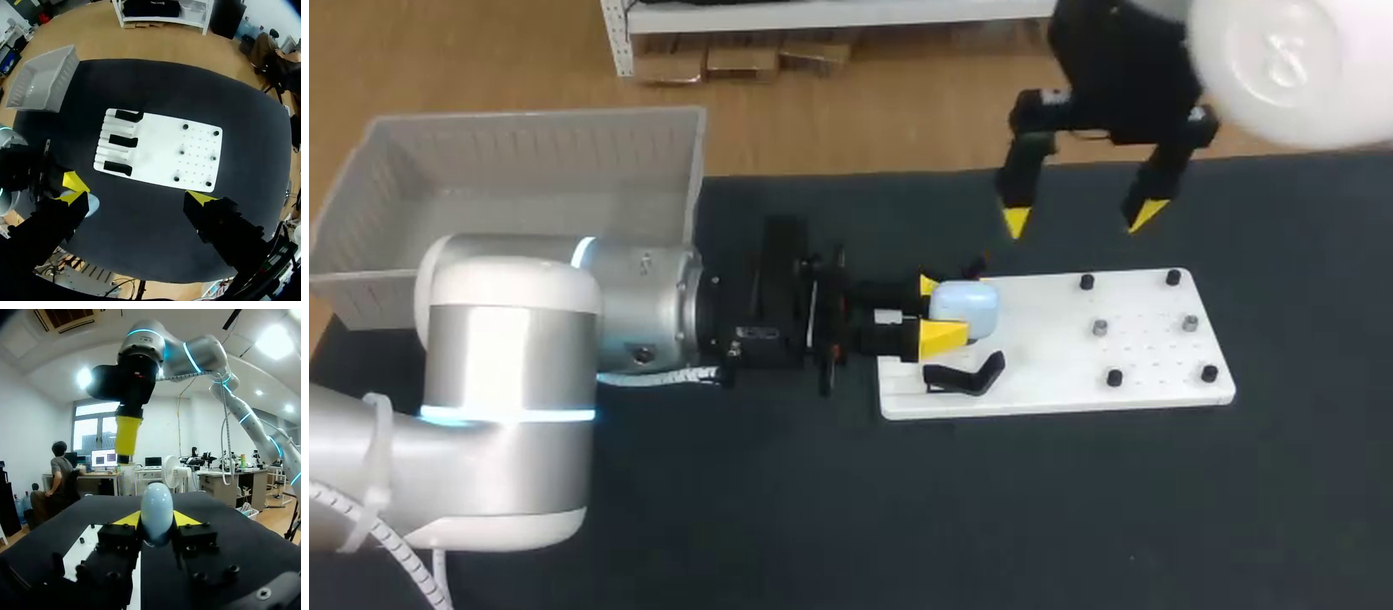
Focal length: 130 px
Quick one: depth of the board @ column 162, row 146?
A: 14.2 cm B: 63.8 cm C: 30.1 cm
C
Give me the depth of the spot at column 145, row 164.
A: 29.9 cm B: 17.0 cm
A
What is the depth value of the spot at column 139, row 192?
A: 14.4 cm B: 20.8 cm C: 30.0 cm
C
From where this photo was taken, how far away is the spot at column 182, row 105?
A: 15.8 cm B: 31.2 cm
B
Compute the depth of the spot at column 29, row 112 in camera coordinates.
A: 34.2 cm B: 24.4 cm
A
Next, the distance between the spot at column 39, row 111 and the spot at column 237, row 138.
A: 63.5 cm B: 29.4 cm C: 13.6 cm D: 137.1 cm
A
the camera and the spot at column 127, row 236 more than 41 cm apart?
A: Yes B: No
B
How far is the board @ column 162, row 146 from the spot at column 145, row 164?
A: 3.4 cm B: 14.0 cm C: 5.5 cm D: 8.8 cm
C
